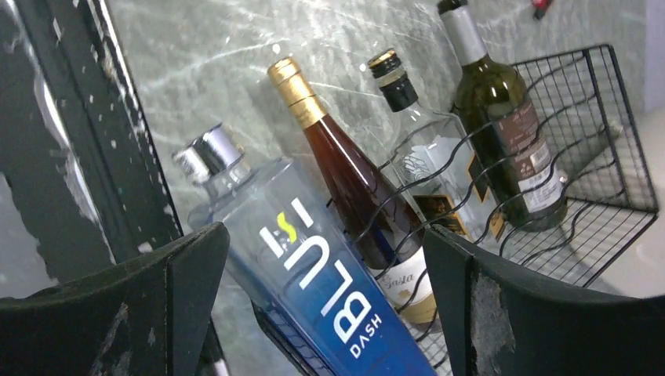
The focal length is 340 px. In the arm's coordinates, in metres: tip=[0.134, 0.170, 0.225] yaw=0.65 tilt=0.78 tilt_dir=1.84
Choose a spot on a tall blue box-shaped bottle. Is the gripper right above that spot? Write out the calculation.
Tall blue box-shaped bottle: pixel (294, 265)
Spot straight below the gripper: (300, 206)
Offset right in the picture ≈ -0.006 m
Offset up in the picture ≈ -0.032 m
Picture right, in the arm's axes = (cos(yaw), sin(yaw)) = (cos(0.65), sin(0.65)) = (0.796, 0.605)
Picture up, in the arm's axes = (-sin(yaw), cos(yaw)) = (-0.605, 0.796)
Move = offset right × picture right + offset up × picture up = -0.006 × (0.796, 0.605) + (-0.032) × (-0.605, 0.796) = (0.015, -0.029) m
New position = tip + move = (0.134, 0.170) + (0.015, -0.029) = (0.149, 0.141) m
Length of the move = √(0.015² + (-0.029)²) = 0.033 m
Lined up (within 0.02 m)? 0.033 ≥ 0.02, so no
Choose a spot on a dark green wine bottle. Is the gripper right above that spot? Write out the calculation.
Dark green wine bottle: pixel (492, 99)
Spot straight below the gripper: (300, 206)
Offset right in the picture ≈ 0.233 m
Offset up in the picture ≈ 0.075 m
Picture right, in the arm's axes = (cos(yaw), sin(yaw)) = (cos(0.65), sin(0.65)) = (0.796, 0.605)
Picture up, in the arm's axes = (-sin(yaw), cos(yaw)) = (-0.605, 0.796)
Move = offset right × picture right + offset up × picture up = 0.233 × (0.796, 0.605) + 0.075 × (-0.605, 0.796) = (0.140, 0.201) m
New position = tip + move = (0.134, 0.170) + (0.140, 0.201) = (0.274, 0.371) m
Length of the move = √(0.140² + 0.201²) = 0.245 m
Lined up (within 0.02 m)? 0.245 ≥ 0.02, so no
